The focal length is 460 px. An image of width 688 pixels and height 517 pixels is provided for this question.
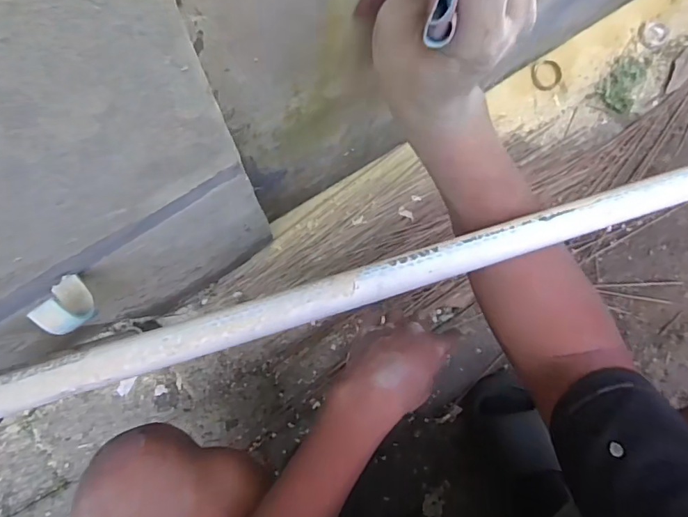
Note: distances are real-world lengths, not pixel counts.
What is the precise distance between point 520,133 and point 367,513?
2.080 ft

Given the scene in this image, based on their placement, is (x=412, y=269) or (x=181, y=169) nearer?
(x=181, y=169)

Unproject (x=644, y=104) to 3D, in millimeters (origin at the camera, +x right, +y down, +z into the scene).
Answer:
(504, -260, 795)

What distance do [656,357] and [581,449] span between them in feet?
1.935

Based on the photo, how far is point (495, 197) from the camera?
1.003 ft

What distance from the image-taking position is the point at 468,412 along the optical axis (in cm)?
71.5

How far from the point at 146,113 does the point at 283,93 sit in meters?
0.139

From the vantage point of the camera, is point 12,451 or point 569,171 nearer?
point 12,451

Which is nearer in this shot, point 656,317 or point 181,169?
point 181,169

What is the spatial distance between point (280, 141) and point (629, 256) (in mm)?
662

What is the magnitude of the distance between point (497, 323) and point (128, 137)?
293 millimetres

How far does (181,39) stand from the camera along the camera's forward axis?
0.447 feet

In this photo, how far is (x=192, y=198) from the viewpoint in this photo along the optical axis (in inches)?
10.81

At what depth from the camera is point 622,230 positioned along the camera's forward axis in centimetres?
78.0

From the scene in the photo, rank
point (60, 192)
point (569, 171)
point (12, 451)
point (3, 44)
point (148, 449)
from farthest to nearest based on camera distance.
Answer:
point (569, 171) → point (12, 451) → point (148, 449) → point (60, 192) → point (3, 44)

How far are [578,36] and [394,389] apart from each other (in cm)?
69.8

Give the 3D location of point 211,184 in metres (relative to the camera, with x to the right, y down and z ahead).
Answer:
(-0.080, -0.044, 0.272)

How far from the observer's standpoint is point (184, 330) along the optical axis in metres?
0.251

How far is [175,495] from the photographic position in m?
0.363

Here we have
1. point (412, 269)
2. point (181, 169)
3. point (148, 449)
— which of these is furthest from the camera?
point (148, 449)

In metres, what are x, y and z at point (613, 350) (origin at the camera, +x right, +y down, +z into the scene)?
(0.183, 0.062, 0.327)

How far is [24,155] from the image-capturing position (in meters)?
0.140

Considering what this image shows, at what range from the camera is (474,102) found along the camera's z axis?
29.3 centimetres
